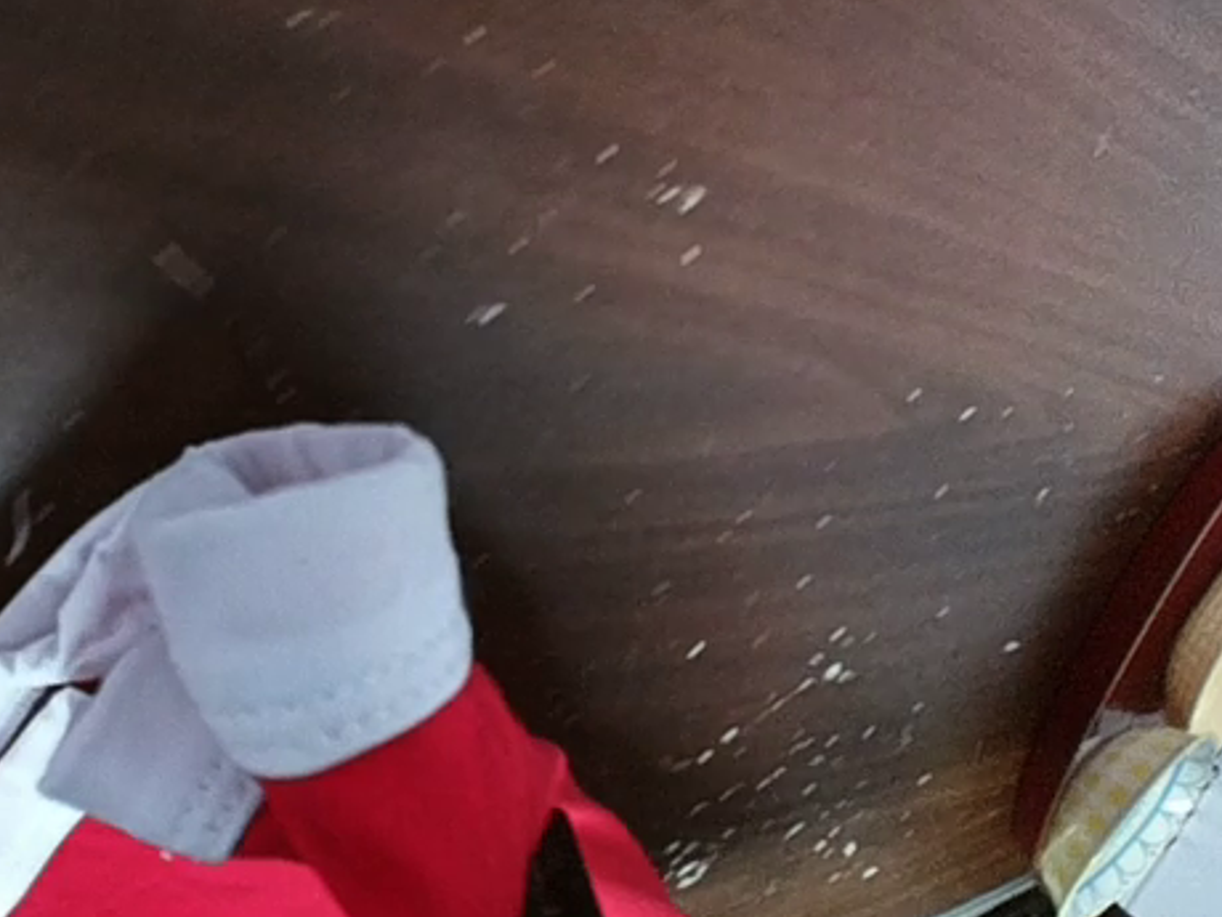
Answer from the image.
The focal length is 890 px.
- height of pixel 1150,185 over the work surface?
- 0 millimetres
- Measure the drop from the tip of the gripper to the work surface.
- 101 millimetres
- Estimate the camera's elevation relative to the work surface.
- 168 millimetres
